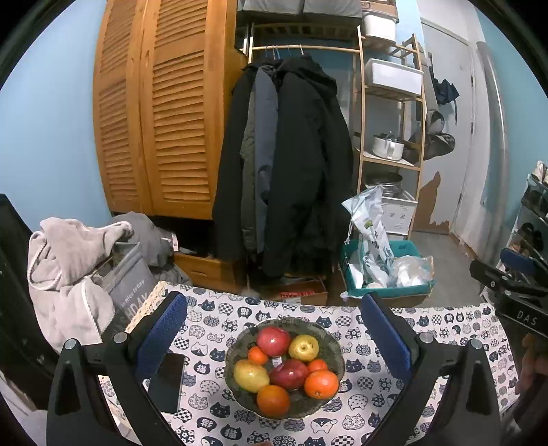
Estimate the distance from the camera to the point at [328, 336]. Answer: 40.6 cm.
Looking at this photo, what's the depth of the point at [308, 218]? Answer: Looks like 75.2 cm.
What's the z-distance of the point at [322, 211] from the camera? Answer: About 70.8 cm.
Report the depth value at the point at [412, 220]. Answer: Looks like 79.5 cm.
The point at [275, 58] is how far from the camera? Answer: About 66.8 cm.
